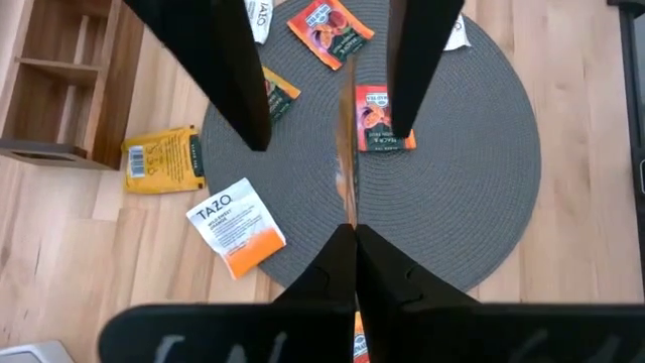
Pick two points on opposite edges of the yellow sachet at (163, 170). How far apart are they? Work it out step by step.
True size ≈ 5.9 cm
Edge pixels: (158, 133), (166, 191)
Apparent size = √((166 − 158)² + (191 − 133)²) = 59 px
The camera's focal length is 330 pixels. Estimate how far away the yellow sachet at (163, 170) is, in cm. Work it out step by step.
Distance = focal length × true size ÷ apparent size = 330 × 5.9 ÷ 59 = 33.0 cm
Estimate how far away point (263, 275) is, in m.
0.318
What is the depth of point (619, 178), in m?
0.382
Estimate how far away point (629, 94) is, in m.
0.404
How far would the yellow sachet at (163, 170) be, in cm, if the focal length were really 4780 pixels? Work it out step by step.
Distance = focal length × true size ÷ apparent size = 4780 × 5.9 ÷ 59 = 478.0 cm
